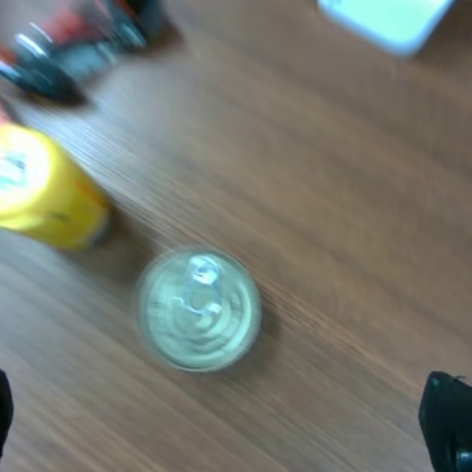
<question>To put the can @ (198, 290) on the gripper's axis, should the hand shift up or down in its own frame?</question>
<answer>down</answer>
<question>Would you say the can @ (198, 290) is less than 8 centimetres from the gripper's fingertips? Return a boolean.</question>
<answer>false</answer>
